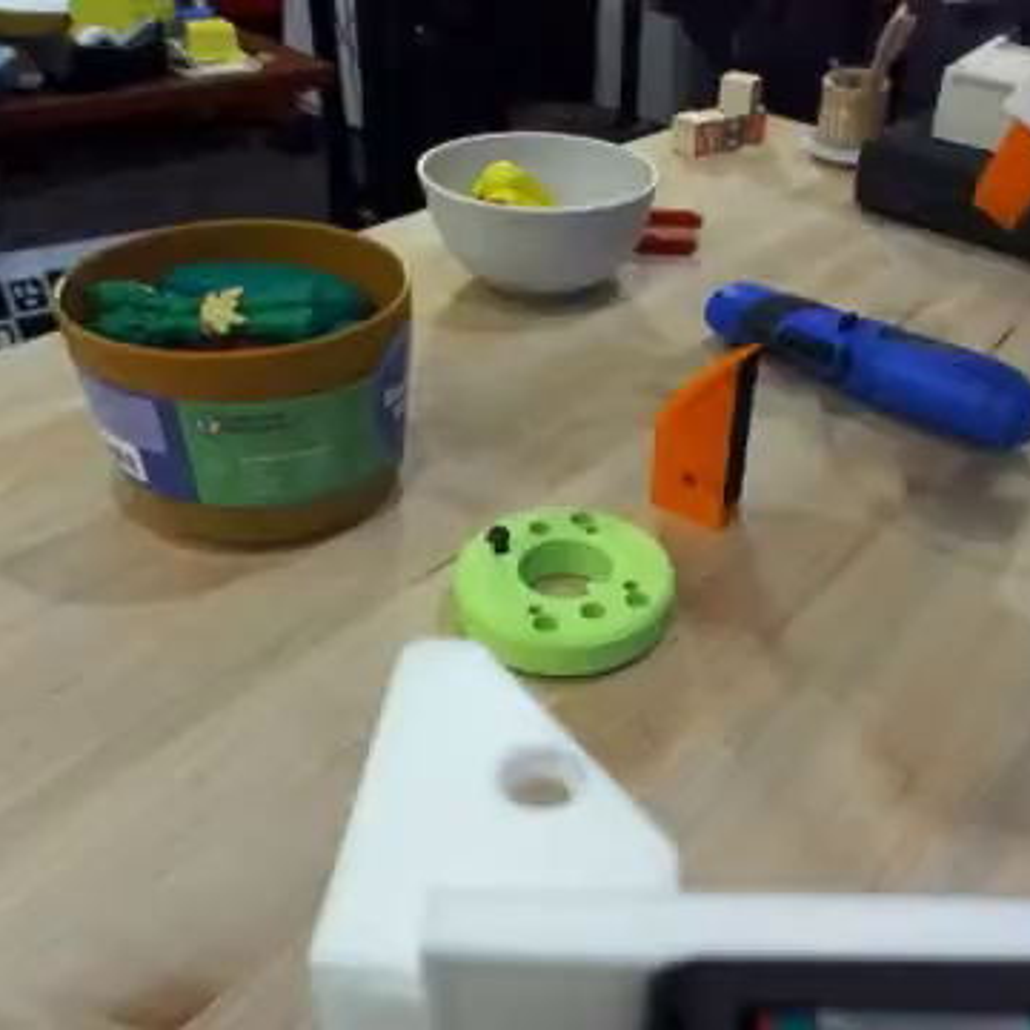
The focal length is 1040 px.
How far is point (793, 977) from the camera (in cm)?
10.2
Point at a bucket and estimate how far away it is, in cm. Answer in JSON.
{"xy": [256, 433], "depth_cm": 40.7}
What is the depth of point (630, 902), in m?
0.106
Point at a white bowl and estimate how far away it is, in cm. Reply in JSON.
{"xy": [536, 247], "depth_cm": 61.7}
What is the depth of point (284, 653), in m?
0.400
